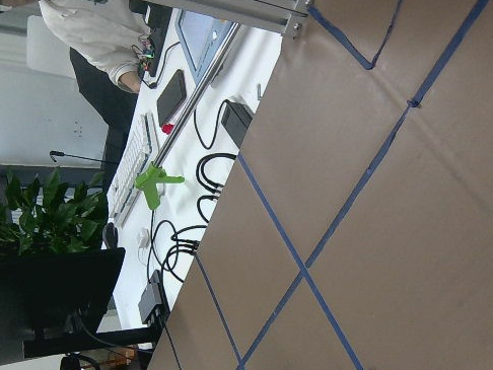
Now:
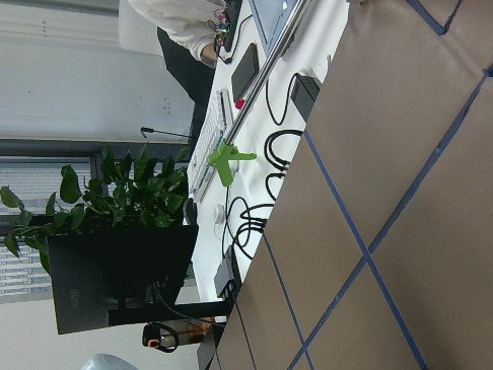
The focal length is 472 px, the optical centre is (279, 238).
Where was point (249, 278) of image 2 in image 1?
[180, 300]
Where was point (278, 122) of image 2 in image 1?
[207, 146]
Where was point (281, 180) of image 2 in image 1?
[214, 202]
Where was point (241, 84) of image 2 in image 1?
[168, 109]
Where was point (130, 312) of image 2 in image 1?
[48, 343]
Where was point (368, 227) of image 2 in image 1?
[305, 243]
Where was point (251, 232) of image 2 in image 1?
[179, 255]
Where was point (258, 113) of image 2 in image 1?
[185, 137]
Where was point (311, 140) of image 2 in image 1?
[246, 163]
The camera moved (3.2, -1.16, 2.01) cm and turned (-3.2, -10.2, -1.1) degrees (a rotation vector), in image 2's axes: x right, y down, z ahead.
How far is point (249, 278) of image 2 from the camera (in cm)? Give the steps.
Match in image 1: (180, 300)
Lens distortion: small
With the camera's turn undone = (180, 300) rotated by (3.2, 10.2, 1.1) degrees = (265, 271)
Disparity in x = 265 - 249 = 16 px
Pixels from centre = 265 - 279 = -14 px
Depth = (focal length · move right - pixels from centre · move ahead) / disparity = (472 · 3.2 - (-14) · 2.01) / 16 = (1510.4 - (-28.14)) / 16 = 1538.54 / 16 = 96.2 cm
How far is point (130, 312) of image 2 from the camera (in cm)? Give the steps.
Match in image 1: (48, 343)
Lens distortion: small
With the camera's turn undone = (48, 343) rotated by (3.2, 10.2, 1.1) degrees = (145, 306)
Disparity in x = 145 - 130 = 15 px
Pixels from centre = 145 - 279 = -134 px
Depth = (focal length · move right - pixels from centre · move ahead) / disparity = (472 · 3.2 - (-134) · 2.01) / 15 = (1510.4 - (-269.34)) / 15 = 1779.74 / 15 = 118.6 cm
